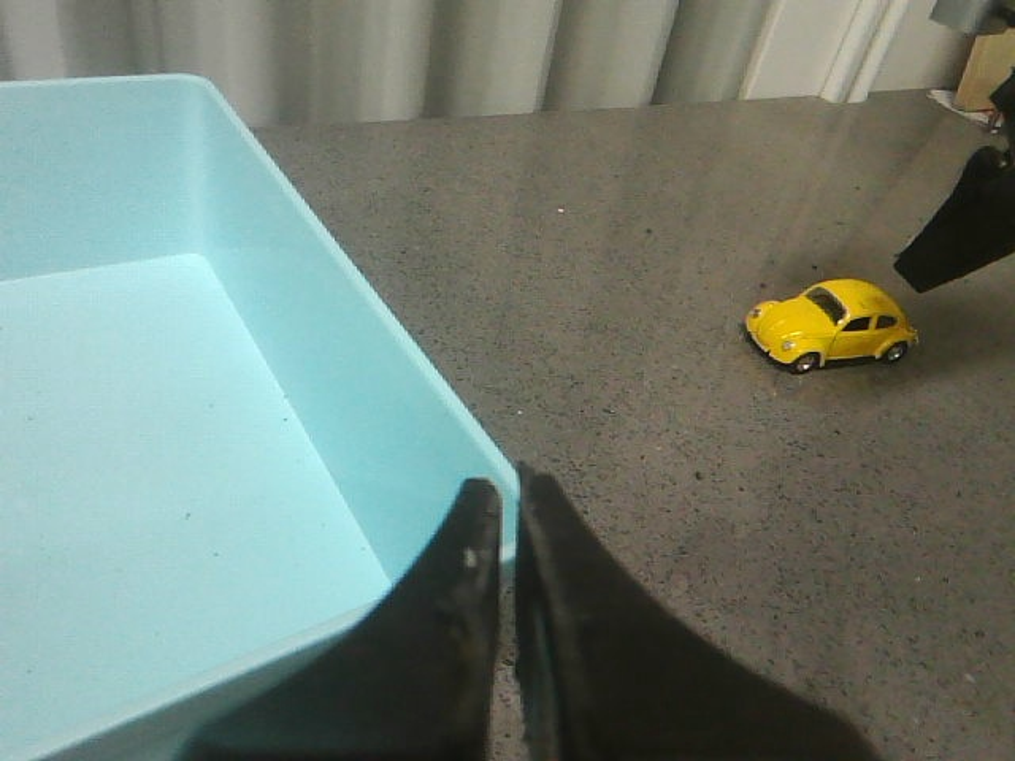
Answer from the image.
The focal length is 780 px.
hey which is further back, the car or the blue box the car
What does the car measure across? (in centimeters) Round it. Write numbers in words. five centimetres
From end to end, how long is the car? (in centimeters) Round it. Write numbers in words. nine centimetres
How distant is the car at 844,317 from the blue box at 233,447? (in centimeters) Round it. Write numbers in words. thirty-four centimetres
